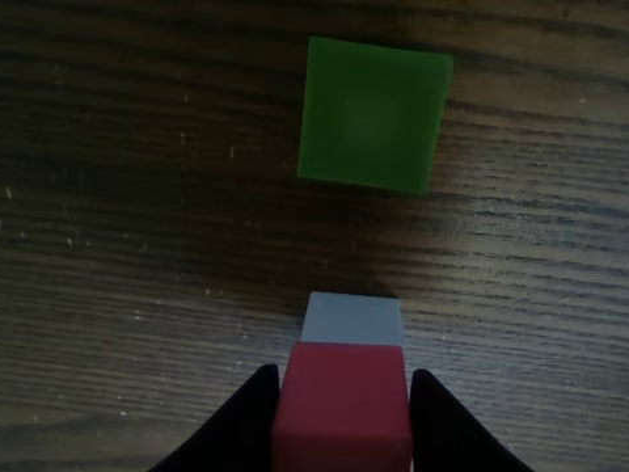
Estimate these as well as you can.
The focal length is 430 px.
A gripper closing on the green cube at [376, 87] needs an opening of about 25 millimeters.
The depth of the green cube at [376, 87] is 77 millimeters.
